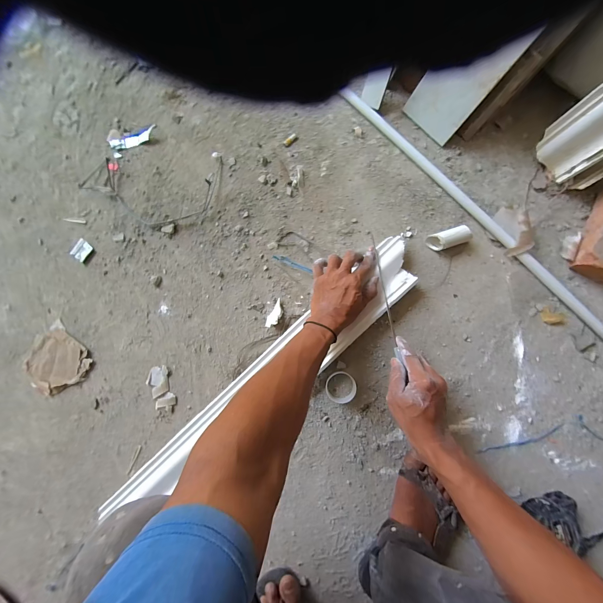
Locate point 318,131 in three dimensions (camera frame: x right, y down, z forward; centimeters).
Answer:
(3.5, -35.4, 55.2)

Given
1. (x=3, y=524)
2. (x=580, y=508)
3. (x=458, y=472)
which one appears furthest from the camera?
(x=3, y=524)

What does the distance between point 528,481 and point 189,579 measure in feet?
1.94

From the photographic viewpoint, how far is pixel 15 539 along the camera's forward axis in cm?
53.4

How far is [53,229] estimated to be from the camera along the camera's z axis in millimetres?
573

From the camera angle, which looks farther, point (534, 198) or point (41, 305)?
point (41, 305)

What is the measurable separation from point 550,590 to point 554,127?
0.65 meters

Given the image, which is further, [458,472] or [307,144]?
[307,144]

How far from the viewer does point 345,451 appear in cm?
49.8

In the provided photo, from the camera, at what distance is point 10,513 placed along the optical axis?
53.0 cm

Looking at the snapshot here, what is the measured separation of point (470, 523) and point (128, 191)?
80.0cm

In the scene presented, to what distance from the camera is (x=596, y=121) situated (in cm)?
41.4

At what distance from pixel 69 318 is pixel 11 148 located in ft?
1.38

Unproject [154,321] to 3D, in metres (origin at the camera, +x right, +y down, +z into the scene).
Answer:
(-0.303, 0.041, 0.546)

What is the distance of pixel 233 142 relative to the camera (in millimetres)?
562

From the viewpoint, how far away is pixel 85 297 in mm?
561

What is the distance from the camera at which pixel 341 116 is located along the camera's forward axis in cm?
54.9

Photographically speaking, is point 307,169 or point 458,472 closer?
point 458,472

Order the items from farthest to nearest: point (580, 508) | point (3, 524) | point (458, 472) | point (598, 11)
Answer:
1. point (3, 524)
2. point (580, 508)
3. point (598, 11)
4. point (458, 472)

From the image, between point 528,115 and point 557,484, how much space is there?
68.5cm

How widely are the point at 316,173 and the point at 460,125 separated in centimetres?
27.8

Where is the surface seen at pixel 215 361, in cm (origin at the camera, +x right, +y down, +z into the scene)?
(-17.1, 11.9, 52.8)

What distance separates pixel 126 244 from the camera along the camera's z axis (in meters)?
0.56
